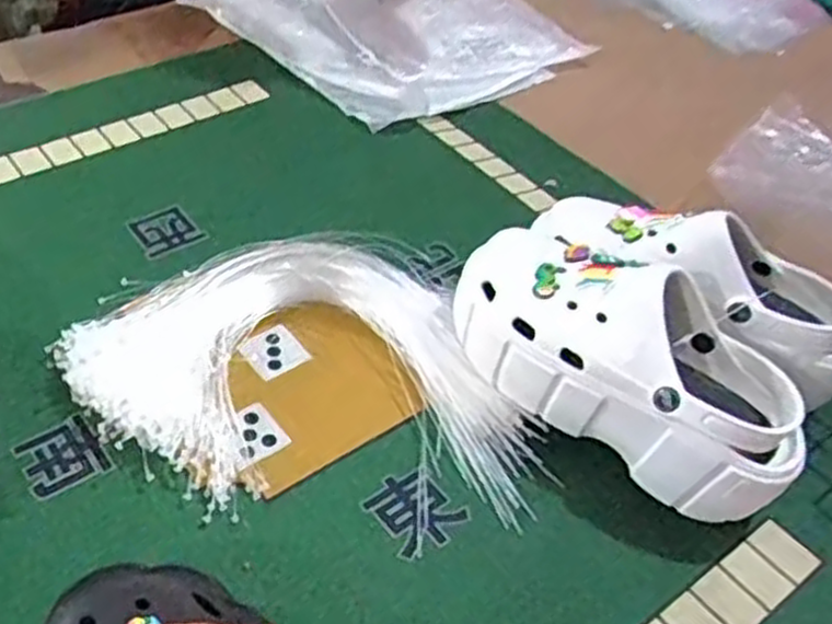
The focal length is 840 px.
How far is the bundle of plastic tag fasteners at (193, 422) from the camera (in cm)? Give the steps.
Edges: (61, 378), (514, 407)
True size ≈ 33.6 cm
Apparent size = √((514 − 61)² + (407 − 378)²) = 454 px
Depth = focal length × true size / apparent size = 840 × 33.6 / 454 = 62.2 cm
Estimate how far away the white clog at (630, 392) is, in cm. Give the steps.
Edges: (472, 253), (798, 476)
True size ≈ 27.7 cm
Apparent size = √((798 − 472)² + (476 − 253)²) = 395 px
Depth = focal length × true size / apparent size = 840 × 27.7 / 395 = 58.9 cm
